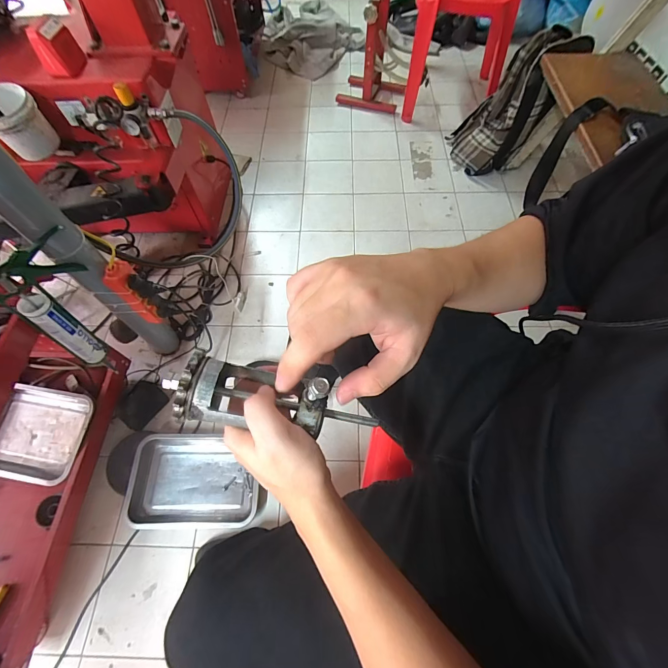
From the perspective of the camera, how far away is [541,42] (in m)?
1.073

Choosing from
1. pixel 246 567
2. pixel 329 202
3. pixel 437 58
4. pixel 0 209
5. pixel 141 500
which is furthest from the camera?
pixel 437 58

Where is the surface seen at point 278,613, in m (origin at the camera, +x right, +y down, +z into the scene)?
(-0.054, 0.270, 0.323)

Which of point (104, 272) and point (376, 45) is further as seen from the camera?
point (376, 45)

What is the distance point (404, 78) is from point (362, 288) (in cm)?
193.0

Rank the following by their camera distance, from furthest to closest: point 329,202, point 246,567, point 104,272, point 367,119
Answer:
point 367,119
point 329,202
point 104,272
point 246,567

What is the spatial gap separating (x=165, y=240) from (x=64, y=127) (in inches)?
17.44

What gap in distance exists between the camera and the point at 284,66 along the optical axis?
1.882 metres

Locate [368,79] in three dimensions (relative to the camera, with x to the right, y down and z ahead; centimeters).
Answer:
(16.4, -123.8, 161.0)

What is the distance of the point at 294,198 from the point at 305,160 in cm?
26.4

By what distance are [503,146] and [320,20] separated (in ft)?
5.491

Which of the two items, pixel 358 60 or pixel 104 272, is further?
pixel 358 60

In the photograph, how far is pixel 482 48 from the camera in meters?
1.964

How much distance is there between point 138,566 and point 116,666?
0.584 feet

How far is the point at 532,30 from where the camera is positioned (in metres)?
1.994

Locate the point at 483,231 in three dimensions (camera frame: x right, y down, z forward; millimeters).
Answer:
(565, -392, 1272)

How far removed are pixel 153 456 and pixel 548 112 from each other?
1.720 metres

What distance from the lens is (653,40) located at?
1141mm

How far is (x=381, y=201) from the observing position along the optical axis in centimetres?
134.8

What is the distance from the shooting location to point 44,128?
837 mm

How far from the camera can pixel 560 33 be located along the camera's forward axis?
109.8 centimetres

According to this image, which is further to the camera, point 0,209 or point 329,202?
point 329,202

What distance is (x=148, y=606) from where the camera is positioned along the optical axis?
75.8 centimetres
